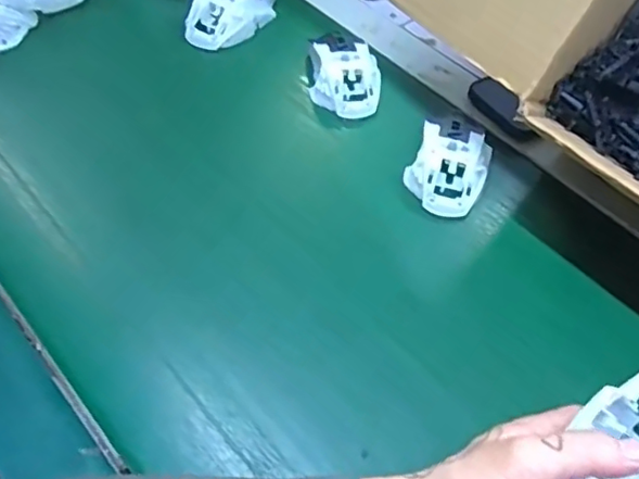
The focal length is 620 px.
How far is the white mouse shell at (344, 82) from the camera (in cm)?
58.3
